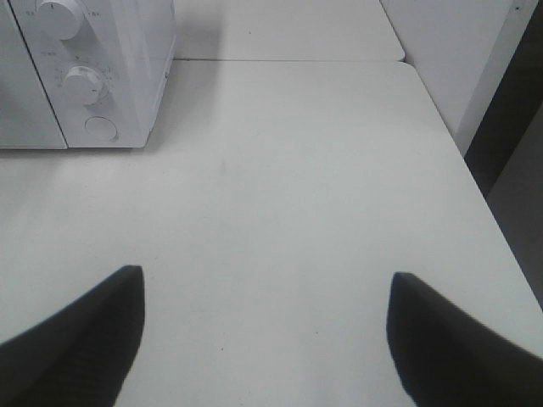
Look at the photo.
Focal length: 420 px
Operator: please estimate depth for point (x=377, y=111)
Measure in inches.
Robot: 23.8 in
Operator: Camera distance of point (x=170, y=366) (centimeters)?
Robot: 35.6 cm
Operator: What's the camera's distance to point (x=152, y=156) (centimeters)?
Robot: 52.7 cm
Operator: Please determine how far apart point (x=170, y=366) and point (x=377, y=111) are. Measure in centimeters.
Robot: 42.9 cm
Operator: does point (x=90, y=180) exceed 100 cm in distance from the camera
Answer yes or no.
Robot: no
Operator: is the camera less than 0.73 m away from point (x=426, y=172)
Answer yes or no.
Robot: yes
